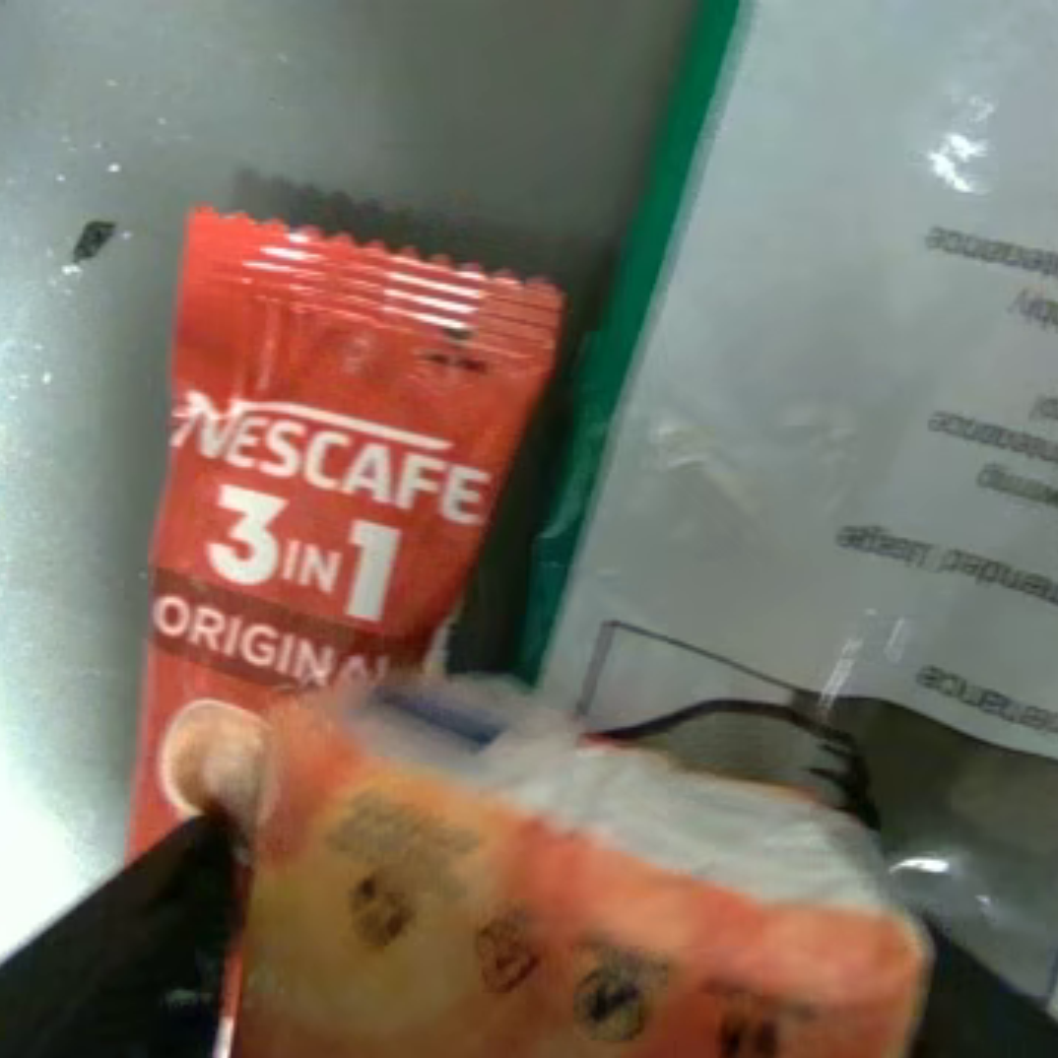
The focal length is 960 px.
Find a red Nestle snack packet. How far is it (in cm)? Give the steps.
Location: (364, 353)
Edges: (159, 530), (466, 574)
Span in the image = √((466 - 159)² + (574 - 530)²) = 310 px
True span ≈ 2.9 cm
Depth = focal length × true span / span in the image = 960 × 2.9 / 310 = 9.0 cm
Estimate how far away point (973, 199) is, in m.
0.08
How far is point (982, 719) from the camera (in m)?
0.09
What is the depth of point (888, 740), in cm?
9.0
